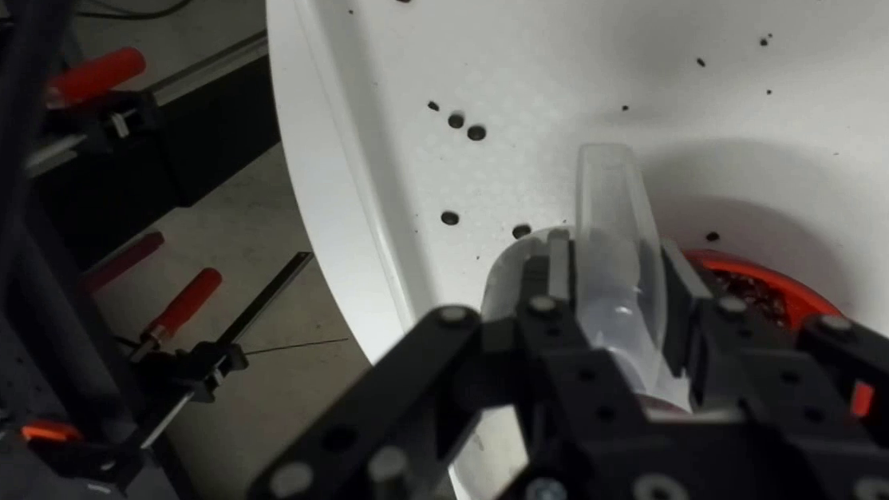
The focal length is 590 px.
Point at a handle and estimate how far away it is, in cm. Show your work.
Position in the image: (195, 293)
Endpoints: (153, 338), (217, 272)
Apparent span = sqrt((217 - 153)^2 + (338 - 272)^2) = 92 px
Real span ≈ 8.2 cm
Distance = focal length * real span / apparent span = 590 * 8.2 / 92 = 52.6 cm
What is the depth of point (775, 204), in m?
0.311
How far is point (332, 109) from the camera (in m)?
0.319
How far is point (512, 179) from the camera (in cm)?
34.1
